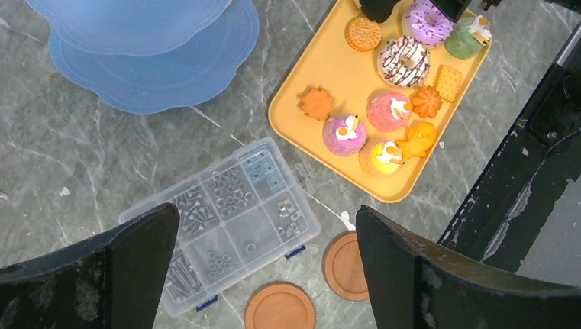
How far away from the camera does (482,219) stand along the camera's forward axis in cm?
47.5

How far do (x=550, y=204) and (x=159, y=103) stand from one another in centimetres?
56.7

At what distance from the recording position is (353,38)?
0.46 meters

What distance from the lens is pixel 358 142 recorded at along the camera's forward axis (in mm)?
426

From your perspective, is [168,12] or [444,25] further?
[444,25]

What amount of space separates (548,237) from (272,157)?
16.67 inches

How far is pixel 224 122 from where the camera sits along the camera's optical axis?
43.1 cm

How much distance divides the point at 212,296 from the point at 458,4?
408 mm

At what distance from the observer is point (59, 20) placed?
30.7 centimetres

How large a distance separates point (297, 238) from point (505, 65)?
16.12 inches

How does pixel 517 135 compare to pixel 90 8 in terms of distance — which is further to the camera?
pixel 517 135

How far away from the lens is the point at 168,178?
1.355 feet

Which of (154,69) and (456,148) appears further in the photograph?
(456,148)

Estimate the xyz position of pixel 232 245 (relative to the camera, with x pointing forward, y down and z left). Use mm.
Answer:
(380, 94, 68)

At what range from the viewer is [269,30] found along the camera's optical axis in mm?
452

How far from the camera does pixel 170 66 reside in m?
0.42

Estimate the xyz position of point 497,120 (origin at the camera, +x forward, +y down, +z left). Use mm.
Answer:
(495, -64, -305)

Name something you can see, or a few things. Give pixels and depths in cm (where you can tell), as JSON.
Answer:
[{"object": "clear box", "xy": [215, 238]}, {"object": "yellow tray", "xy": [337, 66], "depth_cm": 45.9}]
